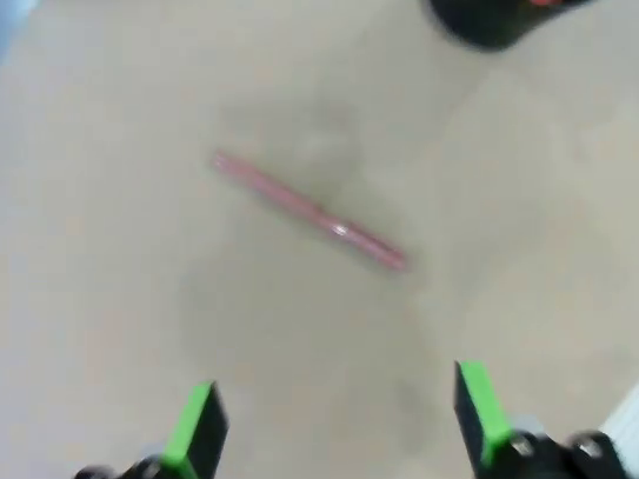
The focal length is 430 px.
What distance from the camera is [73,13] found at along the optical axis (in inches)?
9.78

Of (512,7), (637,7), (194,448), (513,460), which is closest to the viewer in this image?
(513,460)

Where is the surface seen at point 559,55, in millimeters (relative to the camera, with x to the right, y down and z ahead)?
(174, -138, 259)

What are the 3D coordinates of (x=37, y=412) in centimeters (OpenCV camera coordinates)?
(-25.1, 14.8, 29.6)

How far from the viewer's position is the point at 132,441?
300mm

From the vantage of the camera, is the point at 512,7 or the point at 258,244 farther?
the point at 258,244

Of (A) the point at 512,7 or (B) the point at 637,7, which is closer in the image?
(A) the point at 512,7

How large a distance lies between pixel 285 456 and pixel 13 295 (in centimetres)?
25.4

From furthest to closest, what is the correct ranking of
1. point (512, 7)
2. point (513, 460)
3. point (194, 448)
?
1. point (512, 7)
2. point (194, 448)
3. point (513, 460)

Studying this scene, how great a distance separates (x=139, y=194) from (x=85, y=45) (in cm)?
12.1

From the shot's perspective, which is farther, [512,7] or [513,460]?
[512,7]

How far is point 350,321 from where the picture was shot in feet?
0.933

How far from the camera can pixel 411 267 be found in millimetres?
279

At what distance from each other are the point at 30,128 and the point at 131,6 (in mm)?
116

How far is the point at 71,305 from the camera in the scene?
281 mm

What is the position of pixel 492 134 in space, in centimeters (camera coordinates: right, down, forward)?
(11.6, -7.2, 26.7)

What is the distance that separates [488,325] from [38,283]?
0.340m

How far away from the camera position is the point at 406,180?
10.68 inches

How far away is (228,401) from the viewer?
293mm

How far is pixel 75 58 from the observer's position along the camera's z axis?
254mm

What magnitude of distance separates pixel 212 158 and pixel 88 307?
0.472ft

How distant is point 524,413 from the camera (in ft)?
0.982

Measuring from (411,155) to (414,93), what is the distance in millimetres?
42
